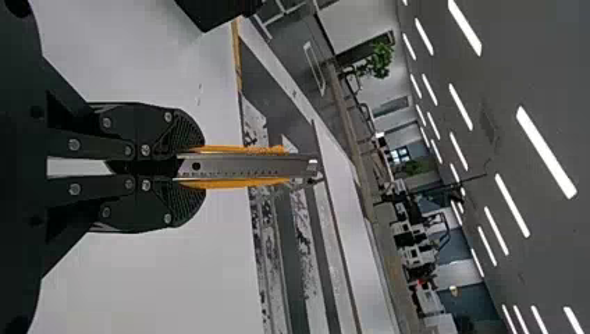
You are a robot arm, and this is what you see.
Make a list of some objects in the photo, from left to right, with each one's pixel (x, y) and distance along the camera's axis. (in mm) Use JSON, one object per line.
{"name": "ceiling light", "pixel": [418, 24], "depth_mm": 7892}
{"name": "ceiling light", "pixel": [452, 91], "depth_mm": 6859}
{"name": "ceiling light", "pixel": [476, 41], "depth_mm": 4673}
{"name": "ceiling light", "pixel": [498, 180], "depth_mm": 5954}
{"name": "ceiling light", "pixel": [567, 185], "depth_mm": 3437}

